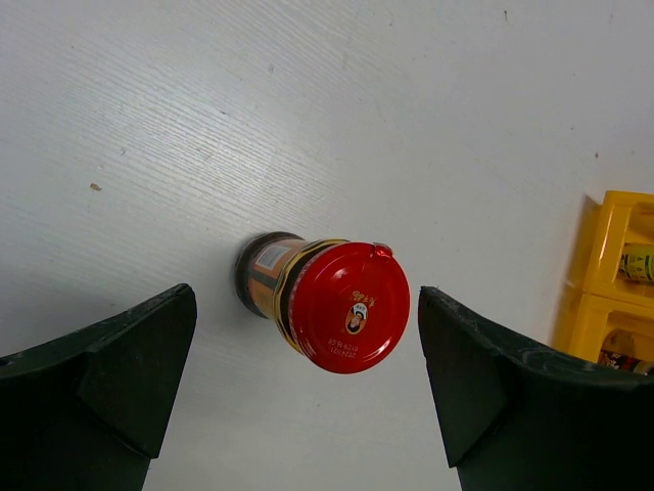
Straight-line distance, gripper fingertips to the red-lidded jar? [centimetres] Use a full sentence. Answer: The red-lidded jar sits 4.1 cm from the gripper's fingertips.
